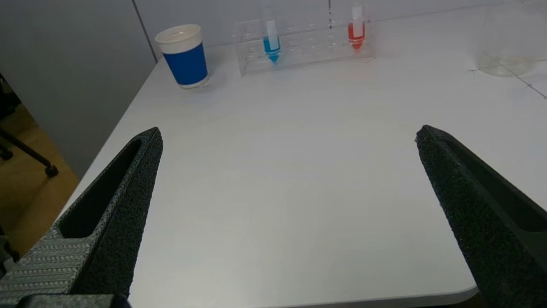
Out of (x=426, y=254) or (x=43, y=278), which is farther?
(x=426, y=254)

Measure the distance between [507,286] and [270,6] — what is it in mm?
699

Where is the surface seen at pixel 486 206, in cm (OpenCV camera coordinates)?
(5.3, 1.3, 8.2)

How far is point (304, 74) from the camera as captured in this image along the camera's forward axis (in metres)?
0.548

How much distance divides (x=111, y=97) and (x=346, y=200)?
76.8 centimetres

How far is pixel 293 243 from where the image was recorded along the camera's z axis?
302 mm

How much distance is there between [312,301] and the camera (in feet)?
0.844

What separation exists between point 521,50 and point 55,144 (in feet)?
3.855

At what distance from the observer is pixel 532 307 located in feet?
0.222

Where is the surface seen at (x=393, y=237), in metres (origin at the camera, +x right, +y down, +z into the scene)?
(0.106, 0.074, 0.289)

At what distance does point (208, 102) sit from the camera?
0.525 metres

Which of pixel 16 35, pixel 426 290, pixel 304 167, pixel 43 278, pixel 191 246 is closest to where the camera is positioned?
pixel 43 278

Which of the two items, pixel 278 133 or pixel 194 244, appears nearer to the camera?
pixel 194 244

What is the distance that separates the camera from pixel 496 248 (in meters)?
0.078

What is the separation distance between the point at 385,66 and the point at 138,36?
555 mm

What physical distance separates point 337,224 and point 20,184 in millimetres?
2018

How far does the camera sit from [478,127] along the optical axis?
1.248 feet

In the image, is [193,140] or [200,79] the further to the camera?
[200,79]

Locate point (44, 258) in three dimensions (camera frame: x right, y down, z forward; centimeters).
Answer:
(-4.8, 2.2, 6.8)

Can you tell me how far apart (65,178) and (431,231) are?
188.7 cm

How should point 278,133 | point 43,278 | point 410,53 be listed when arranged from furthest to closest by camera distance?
point 410,53 → point 278,133 → point 43,278

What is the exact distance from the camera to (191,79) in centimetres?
56.5

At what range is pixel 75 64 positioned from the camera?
0.800 meters
